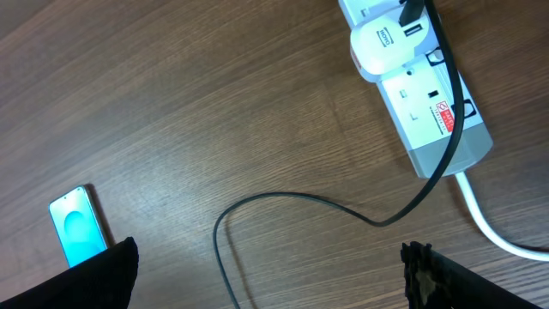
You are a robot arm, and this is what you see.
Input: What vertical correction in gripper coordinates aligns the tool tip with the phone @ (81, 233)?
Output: down: 6.7 in
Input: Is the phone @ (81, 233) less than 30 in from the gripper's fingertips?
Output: yes
